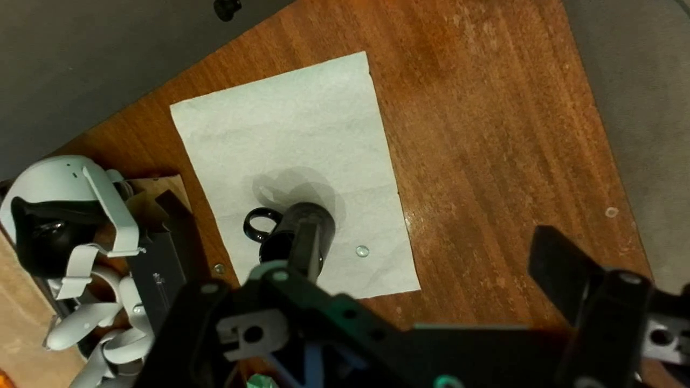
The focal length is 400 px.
### Estimate how far from the lens the surface at (x=265, y=313) is. In millimeters, please. Tell me briefly.
I'd say 112 millimeters.

### As seen in the photo, which lies farther from the camera: the surface at (x=312, y=22) or the surface at (x=119, y=50)? Tell me briefly.
It would be the surface at (x=119, y=50).

### From the camera's viewpoint, is the surface at (x=52, y=346) closer in than the surface at (x=387, y=89)?
no

### For this image, determine the depth of the surface at (x=104, y=167). In millimeters, please. Tell me briefly.
I'd estimate 597 millimeters.

### Quick one: depth of the surface at (x=22, y=344)? In millimeters, please. Tell me briefly.
The surface at (x=22, y=344) sits about 750 millimeters away.

### how far is the surface at (x=265, y=313) from the surface at (x=312, y=22) in real life
In millimeters, please. Tell me briefly.
~440 millimeters

